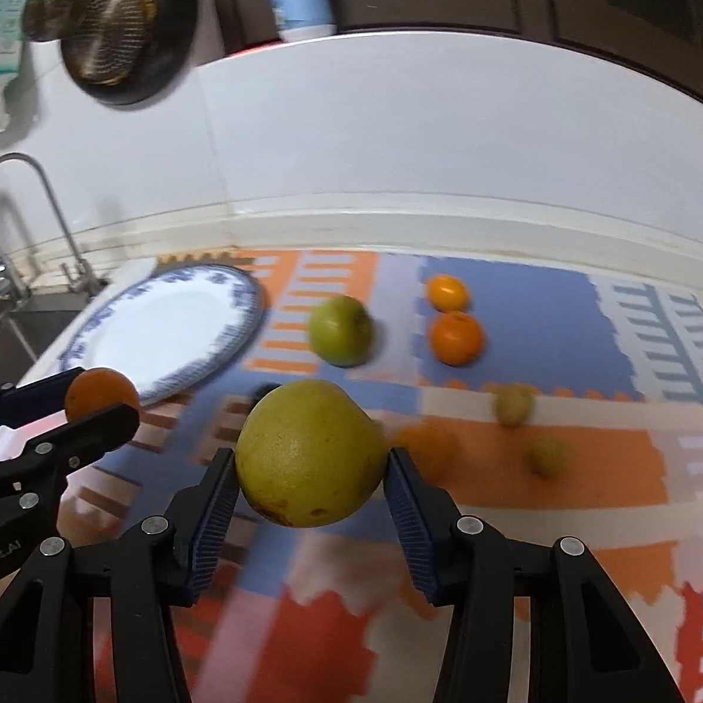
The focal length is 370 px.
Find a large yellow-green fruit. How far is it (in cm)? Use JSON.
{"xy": [311, 458], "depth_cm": 9.7}
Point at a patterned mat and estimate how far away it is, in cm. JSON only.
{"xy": [571, 471], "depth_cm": 17.2}
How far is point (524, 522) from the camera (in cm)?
15.8
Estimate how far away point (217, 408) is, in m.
0.256
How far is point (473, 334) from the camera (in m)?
0.234
